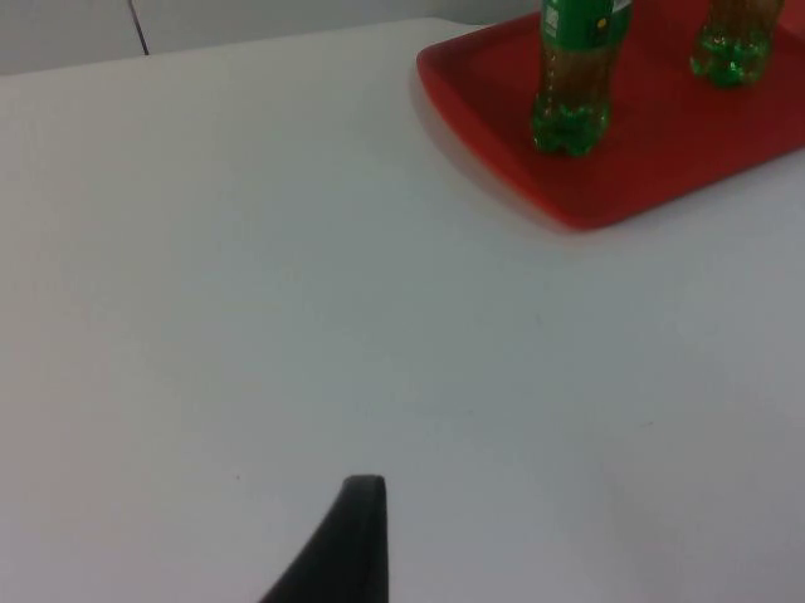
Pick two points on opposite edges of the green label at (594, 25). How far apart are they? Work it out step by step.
Actual size ≈ 5.7 cm
Endpoints: (542, 25), (628, 25)
Size in pixels = 628 - 542 = 86 px
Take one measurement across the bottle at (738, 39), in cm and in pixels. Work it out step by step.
Actual size ≈ 6.0 cm
Endpoints: (699, 30), (771, 48)
Size in pixels = √((771 - 699)² + (48 - 30)²) = 74 px
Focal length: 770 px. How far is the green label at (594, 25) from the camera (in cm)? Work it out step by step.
Distance from the camera = focal length · actual size / size in pixels = 770 · 5.7 / 86 = 51.0 cm
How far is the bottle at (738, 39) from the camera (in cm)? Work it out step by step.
Distance from the camera = focal length · actual size / size in pixels = 770 · 6.0 / 74 = 62.4 cm
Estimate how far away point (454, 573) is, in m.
0.404
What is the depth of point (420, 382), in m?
0.482
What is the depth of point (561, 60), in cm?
54.9
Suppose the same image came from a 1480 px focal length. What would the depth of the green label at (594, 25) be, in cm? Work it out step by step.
Distance from the camera = focal length · actual size / size in pixels = 1480 · 5.7 / 86 = 98.1 cm
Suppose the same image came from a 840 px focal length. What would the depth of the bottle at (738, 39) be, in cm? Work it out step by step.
Distance from the camera = focal length · actual size / size in pixels = 840 · 6.0 / 74 = 68.1 cm
